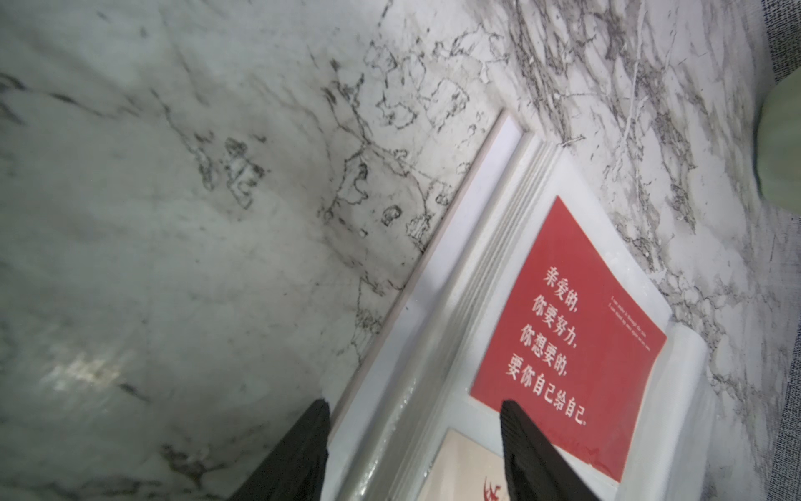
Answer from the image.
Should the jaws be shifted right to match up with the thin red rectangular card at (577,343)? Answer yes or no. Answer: Yes
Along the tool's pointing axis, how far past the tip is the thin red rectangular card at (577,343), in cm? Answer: That'd be 5 centimetres.
